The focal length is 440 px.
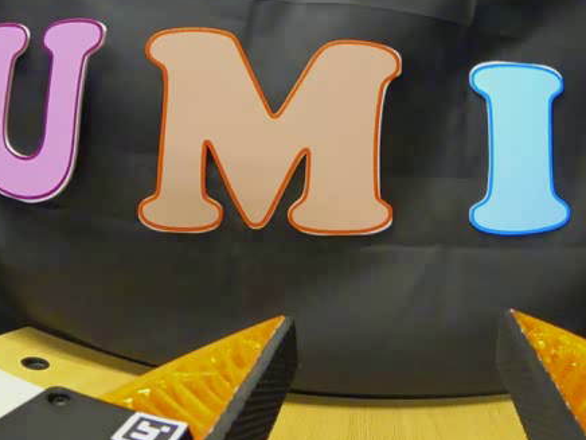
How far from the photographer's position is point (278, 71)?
590mm

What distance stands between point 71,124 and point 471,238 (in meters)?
0.631

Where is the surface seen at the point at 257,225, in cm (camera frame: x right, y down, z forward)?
(-5.1, 1.0, 62.2)

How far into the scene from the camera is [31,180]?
1.954ft

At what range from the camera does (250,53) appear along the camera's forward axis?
23.20 inches

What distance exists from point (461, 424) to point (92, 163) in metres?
0.765

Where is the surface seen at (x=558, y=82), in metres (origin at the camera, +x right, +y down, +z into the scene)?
(0.440, -0.249, 0.585)

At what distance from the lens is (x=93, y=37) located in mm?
539

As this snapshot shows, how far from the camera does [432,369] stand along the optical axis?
0.664 metres

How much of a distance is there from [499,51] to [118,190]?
65.6 cm

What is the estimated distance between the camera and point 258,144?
601mm

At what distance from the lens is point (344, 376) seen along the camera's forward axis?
689mm

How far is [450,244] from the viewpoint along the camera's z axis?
0.621 meters

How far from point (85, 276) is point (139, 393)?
0.637 metres

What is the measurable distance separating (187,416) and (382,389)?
68.3 centimetres

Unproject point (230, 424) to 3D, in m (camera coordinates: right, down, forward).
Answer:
(-0.019, 0.061, 0.102)

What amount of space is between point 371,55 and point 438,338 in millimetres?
510

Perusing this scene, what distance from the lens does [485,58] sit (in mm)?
591
